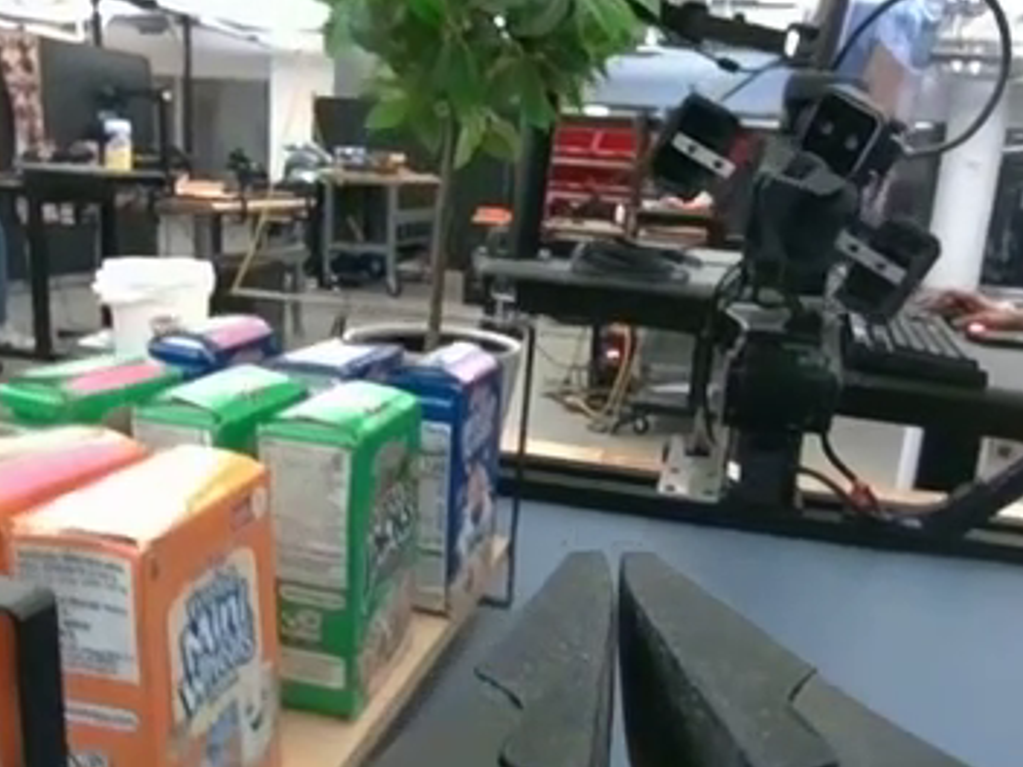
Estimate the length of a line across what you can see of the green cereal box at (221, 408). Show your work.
True size: about 5.0 cm
Edge pixels: (144, 404), (277, 412)
Size in the image = sqrt((277 - 144)^2 + (412 - 404)^2) = 133 px
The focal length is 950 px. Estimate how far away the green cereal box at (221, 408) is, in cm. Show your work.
Depth = focal length * true size / size in the image = 950 * 5.0 / 133 = 35.7 cm
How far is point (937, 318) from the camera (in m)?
1.409
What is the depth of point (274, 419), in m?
0.356
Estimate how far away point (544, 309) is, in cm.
122.1
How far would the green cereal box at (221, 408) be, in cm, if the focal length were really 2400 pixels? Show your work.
Depth = focal length * true size / size in the image = 2400 * 5.0 / 133 = 90.2 cm
